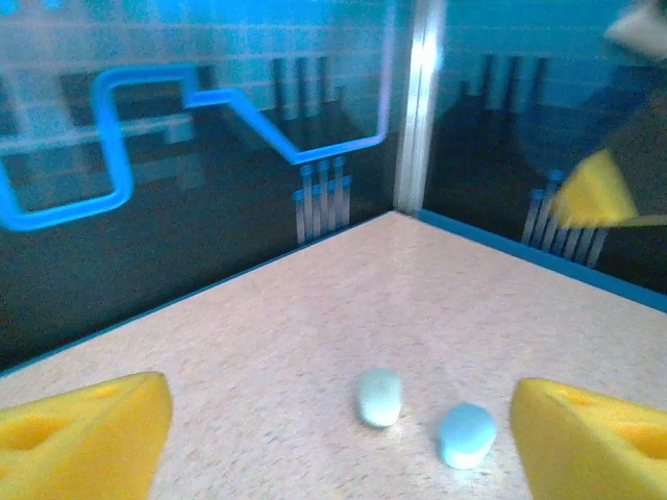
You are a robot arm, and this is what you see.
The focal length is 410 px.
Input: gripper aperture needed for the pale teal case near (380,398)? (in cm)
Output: 4 cm
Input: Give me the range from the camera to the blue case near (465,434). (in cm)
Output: 34 cm
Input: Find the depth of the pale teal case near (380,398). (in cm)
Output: 38 cm
